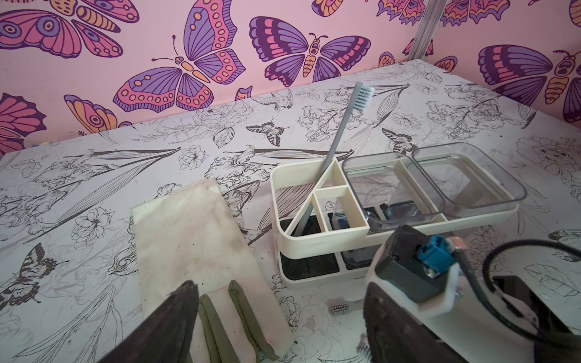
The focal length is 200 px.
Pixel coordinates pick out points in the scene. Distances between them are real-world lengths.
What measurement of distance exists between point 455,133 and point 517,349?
16.73 inches

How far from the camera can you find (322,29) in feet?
1.78

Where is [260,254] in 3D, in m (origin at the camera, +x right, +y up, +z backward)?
(-0.026, -0.093, -0.265)

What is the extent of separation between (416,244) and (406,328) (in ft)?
0.26

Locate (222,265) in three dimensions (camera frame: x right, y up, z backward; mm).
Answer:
(-71, -98, -245)

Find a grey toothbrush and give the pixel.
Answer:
[342,132]

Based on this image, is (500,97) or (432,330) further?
(500,97)

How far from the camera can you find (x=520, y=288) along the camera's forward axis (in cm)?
13.4

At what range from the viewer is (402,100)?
1.669 ft

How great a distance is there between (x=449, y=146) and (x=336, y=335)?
22.6cm

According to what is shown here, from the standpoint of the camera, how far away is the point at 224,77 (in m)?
0.52

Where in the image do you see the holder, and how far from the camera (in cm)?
(314,242), 15.9 cm

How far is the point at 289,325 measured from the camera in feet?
0.71

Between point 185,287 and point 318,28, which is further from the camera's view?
point 318,28

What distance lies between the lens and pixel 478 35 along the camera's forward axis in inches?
21.51

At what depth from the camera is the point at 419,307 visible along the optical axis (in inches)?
4.85

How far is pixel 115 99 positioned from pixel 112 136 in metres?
0.08

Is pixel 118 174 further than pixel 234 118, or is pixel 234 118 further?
pixel 234 118

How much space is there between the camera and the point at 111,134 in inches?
17.48
